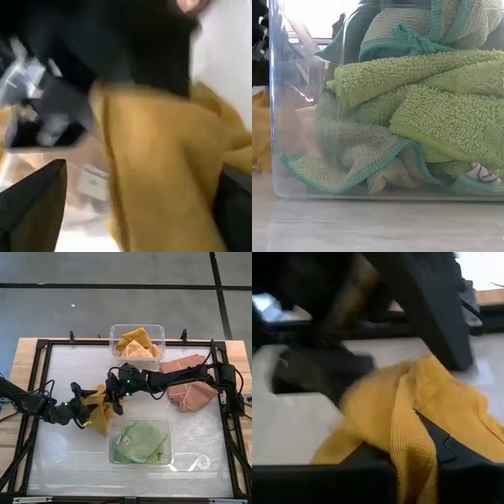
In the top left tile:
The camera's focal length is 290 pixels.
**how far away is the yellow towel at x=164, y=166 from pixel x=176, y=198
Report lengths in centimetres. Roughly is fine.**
1 centimetre

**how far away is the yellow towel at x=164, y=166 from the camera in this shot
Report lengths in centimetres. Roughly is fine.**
9 centimetres

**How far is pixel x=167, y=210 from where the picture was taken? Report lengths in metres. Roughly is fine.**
0.09 metres

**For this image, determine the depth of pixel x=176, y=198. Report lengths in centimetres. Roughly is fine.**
9 centimetres

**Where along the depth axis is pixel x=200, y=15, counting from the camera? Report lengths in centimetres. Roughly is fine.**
40 centimetres

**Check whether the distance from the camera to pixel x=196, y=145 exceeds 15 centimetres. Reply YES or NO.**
NO

